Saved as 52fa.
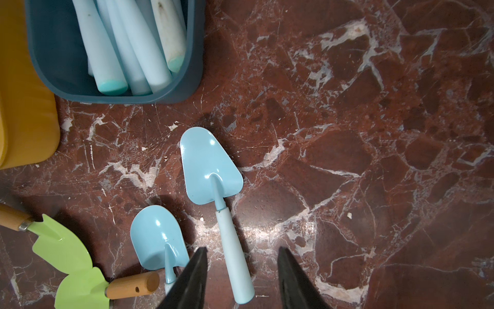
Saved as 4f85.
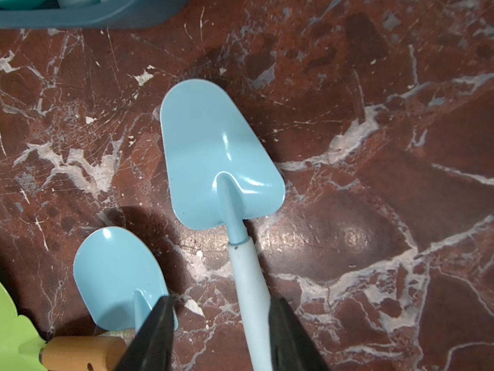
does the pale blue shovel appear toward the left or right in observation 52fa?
left

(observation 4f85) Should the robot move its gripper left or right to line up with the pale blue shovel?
left

